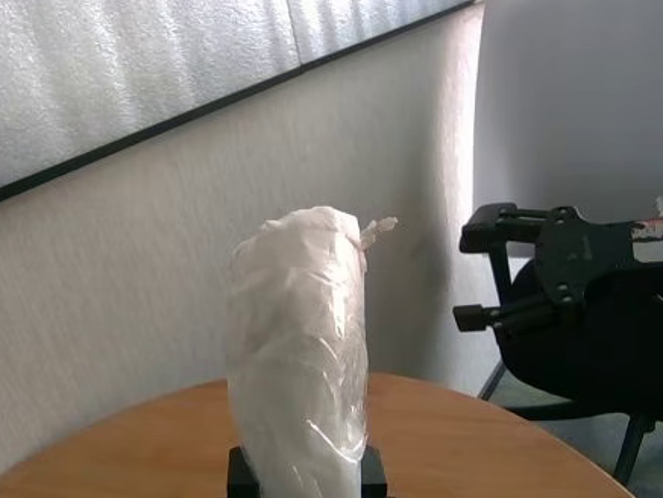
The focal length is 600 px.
depth of pixel 522,363
(Unit: cm)
~109.1 cm
I need to know: is pixel 414,413 nearer the camera than pixel 590,132 is? Reply YES or NO.
YES
Say the depth of pixel 442,120. (Unit: cm)
~131.4 cm
In this image, which is closer: pixel 47,359 or pixel 598,3?
pixel 47,359
Guess how far pixel 375,274 is from the lens. (Unit: cm)
~111.2 cm
